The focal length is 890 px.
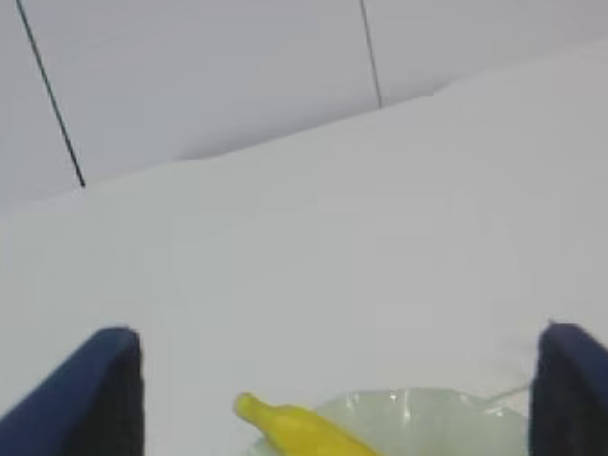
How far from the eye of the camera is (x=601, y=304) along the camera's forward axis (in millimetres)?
696

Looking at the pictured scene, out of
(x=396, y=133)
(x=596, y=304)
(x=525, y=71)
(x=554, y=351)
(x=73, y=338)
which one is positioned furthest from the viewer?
(x=525, y=71)

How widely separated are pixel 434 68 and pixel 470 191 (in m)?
0.301

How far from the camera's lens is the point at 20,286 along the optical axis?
2.969 ft

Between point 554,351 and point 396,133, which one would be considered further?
point 396,133

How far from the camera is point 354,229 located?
34.12 inches

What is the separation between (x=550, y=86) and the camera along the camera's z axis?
1.077m

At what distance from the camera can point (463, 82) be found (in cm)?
114.3

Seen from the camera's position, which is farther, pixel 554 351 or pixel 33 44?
pixel 33 44

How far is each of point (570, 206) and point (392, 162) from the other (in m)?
0.219

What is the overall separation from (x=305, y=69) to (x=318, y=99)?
4.3cm

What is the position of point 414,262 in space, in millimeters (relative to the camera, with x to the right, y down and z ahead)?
(98, 30, 796)

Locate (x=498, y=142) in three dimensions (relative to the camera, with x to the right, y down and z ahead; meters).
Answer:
(0.213, -0.094, 0.972)

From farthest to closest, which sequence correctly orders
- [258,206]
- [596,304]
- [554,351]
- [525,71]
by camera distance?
1. [525,71]
2. [258,206]
3. [596,304]
4. [554,351]

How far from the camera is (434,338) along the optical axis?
69.9 cm

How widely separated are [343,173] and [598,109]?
0.295 meters

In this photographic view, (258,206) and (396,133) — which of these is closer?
(258,206)

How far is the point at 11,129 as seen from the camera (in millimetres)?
1037

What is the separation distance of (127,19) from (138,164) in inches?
7.16

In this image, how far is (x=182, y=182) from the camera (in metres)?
1.041

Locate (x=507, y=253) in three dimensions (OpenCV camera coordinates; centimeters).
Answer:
(17.7, 2.2, 78.1)

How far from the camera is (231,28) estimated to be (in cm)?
104.6

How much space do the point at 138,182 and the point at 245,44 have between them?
20.9 cm
